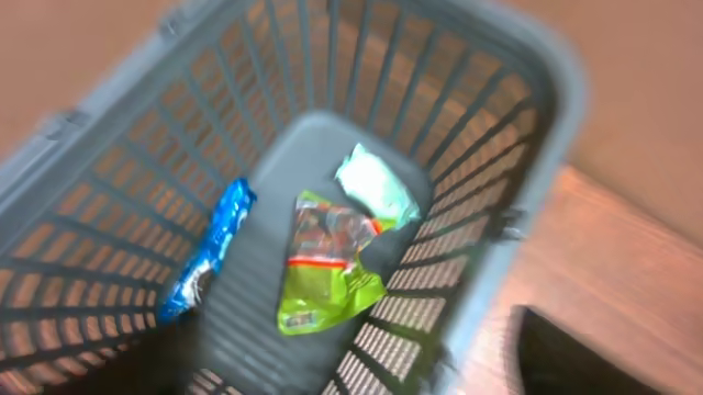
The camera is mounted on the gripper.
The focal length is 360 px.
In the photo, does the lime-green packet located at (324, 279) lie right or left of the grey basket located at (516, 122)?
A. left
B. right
A. left
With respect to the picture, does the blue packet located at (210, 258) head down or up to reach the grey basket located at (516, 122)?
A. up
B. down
A. up
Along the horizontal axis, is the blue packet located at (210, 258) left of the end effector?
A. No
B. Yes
B. Yes
